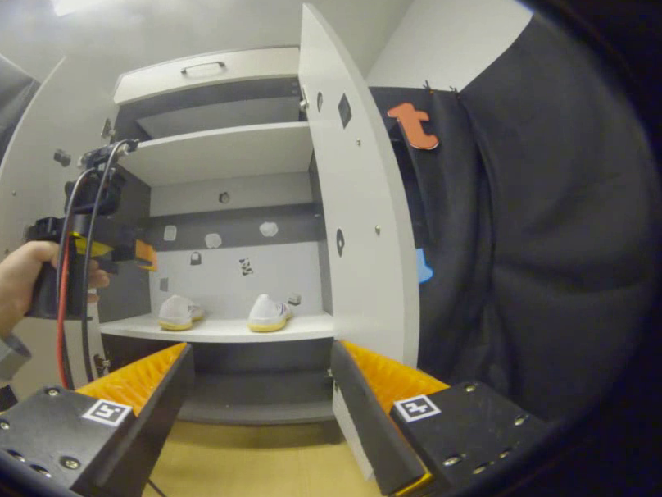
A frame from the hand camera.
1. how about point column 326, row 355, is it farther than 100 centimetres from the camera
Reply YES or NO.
NO
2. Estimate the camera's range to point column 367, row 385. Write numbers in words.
Ten centimetres
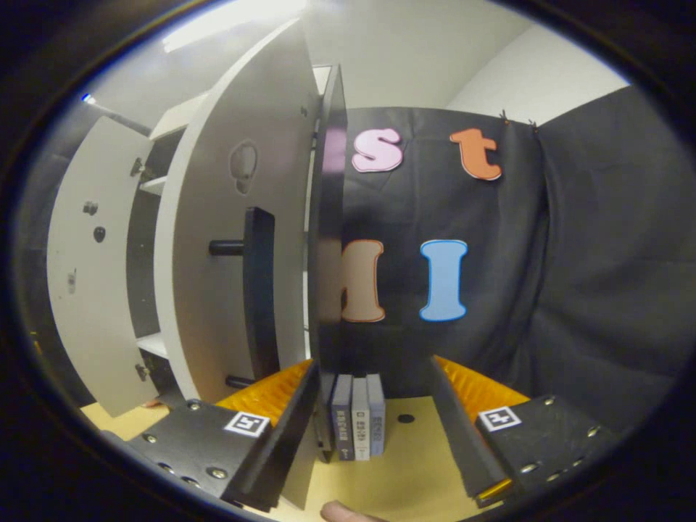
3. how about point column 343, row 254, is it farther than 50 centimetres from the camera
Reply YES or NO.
YES
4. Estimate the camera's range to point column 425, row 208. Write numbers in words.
Seventy-four centimetres
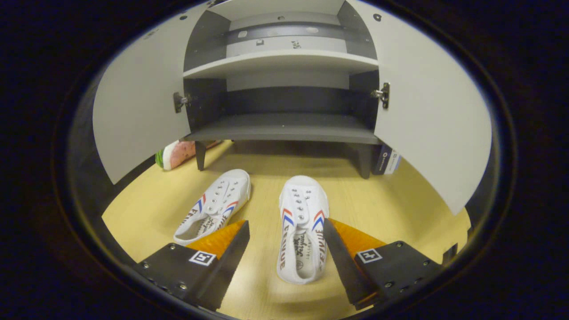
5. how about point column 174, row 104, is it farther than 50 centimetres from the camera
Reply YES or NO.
NO
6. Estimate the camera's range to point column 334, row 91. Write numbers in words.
Forty-one centimetres
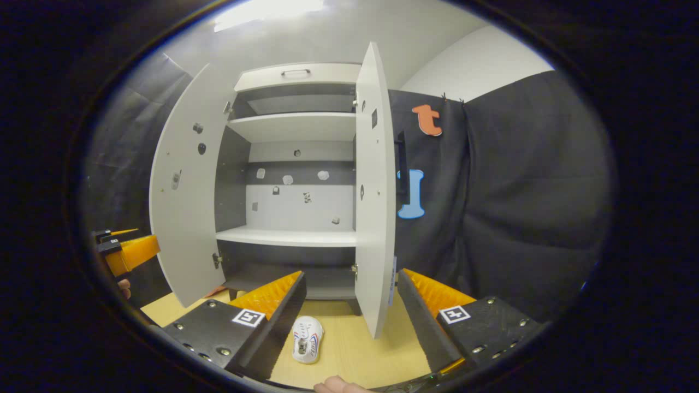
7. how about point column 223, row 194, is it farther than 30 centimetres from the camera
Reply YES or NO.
YES
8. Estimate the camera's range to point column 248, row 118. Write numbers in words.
Forty-eight centimetres
